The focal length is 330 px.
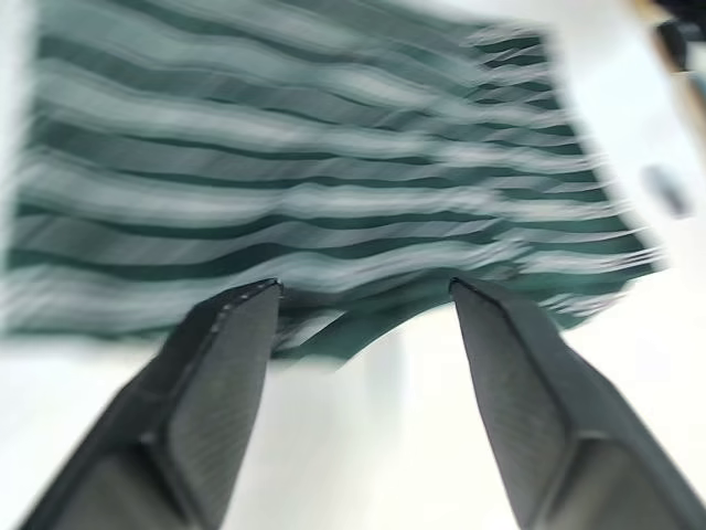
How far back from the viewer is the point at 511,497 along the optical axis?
0.068 meters

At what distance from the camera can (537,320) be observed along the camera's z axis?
2.62 inches

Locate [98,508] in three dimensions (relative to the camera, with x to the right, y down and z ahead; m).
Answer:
(-0.036, 0.031, 0.046)

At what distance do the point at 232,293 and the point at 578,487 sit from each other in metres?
0.077

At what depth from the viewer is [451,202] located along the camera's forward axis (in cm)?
18.9

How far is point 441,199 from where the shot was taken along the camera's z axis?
187mm

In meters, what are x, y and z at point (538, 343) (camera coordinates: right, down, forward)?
(0.033, 0.011, 0.061)

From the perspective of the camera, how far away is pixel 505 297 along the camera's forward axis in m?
0.073

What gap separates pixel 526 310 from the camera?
69mm

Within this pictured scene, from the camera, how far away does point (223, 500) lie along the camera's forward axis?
6.5cm

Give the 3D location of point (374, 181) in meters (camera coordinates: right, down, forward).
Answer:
(0.009, -0.051, 0.172)

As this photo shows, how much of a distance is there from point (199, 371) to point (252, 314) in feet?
0.073

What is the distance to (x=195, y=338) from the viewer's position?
62 mm

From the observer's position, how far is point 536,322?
2.59 inches
